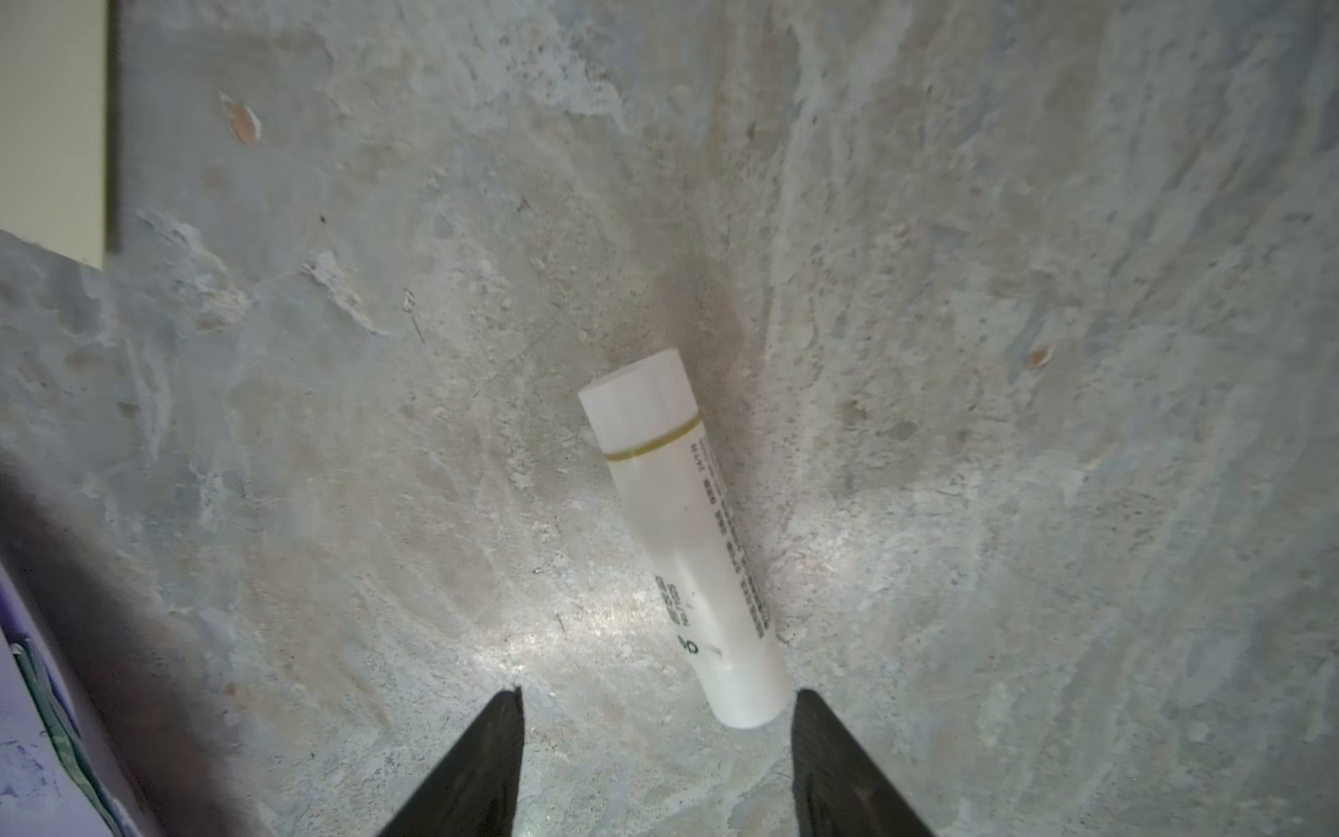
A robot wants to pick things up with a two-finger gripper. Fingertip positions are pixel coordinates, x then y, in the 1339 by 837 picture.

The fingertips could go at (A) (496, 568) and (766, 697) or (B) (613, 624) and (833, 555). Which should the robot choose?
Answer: B

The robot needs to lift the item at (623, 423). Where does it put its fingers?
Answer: [[616, 556], [778, 499]]

